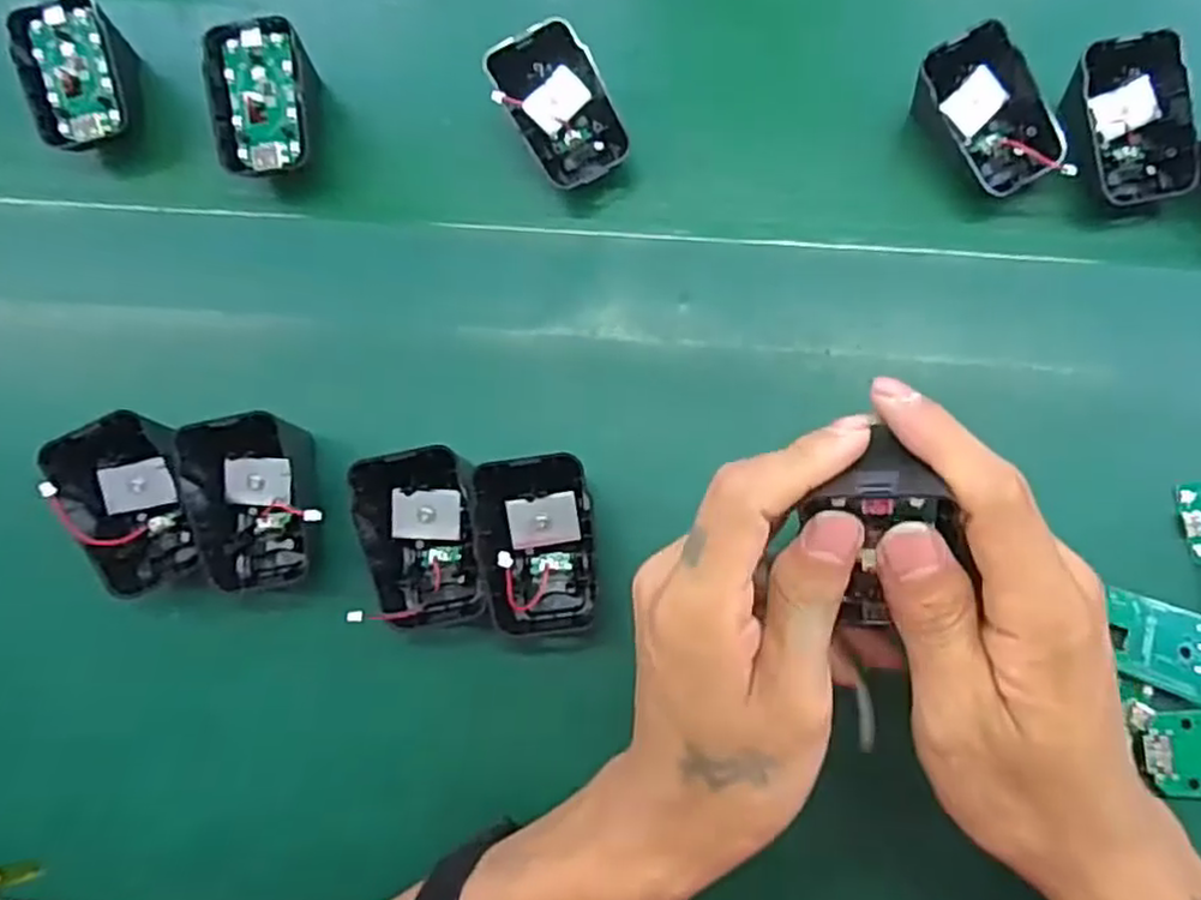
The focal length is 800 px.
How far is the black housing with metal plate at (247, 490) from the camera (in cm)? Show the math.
Endpoints: (247, 412), (247, 590)
Physical size ≈ 7.1 cm
Size in pixels = 590 - 412 = 178 px
Distance = focal length * physical size / size in pixels = 800 * 7.1 / 178 = 31.9 cm
